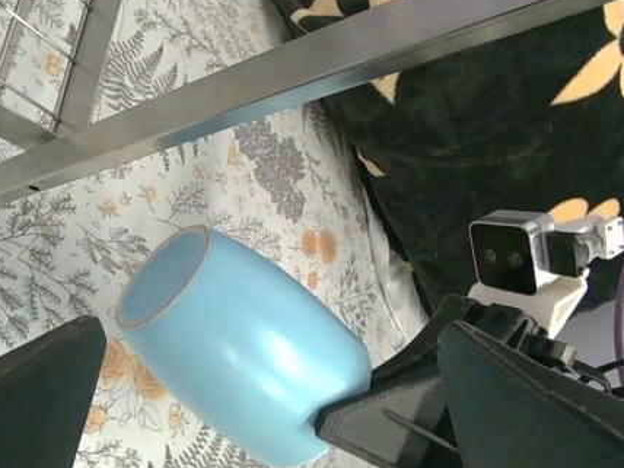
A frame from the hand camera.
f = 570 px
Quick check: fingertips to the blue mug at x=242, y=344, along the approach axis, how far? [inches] 1.6 in.
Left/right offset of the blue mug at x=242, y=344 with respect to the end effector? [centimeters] Left 1.0 cm.
